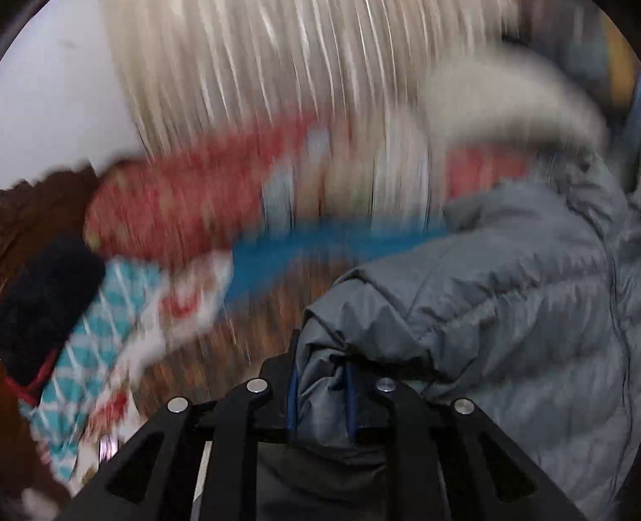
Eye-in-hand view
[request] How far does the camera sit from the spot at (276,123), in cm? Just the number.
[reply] 94.5
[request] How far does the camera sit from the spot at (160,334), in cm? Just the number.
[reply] 49.8
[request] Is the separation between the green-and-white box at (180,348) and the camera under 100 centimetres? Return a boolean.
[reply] Not in this picture
